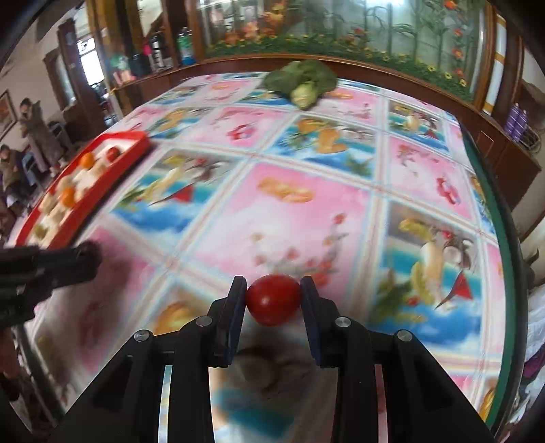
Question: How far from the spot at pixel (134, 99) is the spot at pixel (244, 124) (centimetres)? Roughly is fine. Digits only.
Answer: 216

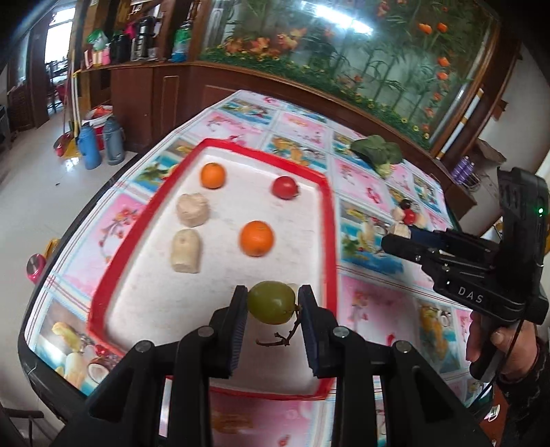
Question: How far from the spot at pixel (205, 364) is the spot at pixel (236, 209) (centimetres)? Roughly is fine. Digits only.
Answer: 21

